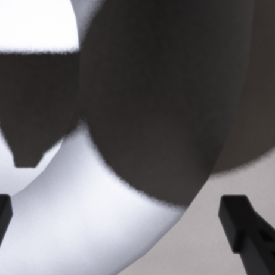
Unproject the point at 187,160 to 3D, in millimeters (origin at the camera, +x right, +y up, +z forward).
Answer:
(16, -7, 120)

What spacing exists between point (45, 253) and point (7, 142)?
0.047m

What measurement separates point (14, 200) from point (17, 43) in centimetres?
6.0

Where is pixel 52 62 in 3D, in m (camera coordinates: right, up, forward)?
(-0.026, 0.023, 0.112)

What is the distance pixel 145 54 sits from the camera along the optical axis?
0.106 m

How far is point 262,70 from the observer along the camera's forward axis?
121 millimetres

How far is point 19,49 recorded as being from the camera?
0.109m

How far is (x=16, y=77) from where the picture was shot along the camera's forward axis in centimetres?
11.3

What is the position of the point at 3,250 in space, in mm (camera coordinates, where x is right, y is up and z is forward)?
(-53, -44, 139)

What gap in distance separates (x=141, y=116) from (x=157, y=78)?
13 millimetres

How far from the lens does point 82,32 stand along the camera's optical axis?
108 mm

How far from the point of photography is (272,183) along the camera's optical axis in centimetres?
14.3

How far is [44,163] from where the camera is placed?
0.129 m

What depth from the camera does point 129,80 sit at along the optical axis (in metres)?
0.110

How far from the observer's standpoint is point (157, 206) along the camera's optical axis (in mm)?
129

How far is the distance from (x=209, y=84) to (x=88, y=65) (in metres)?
0.037
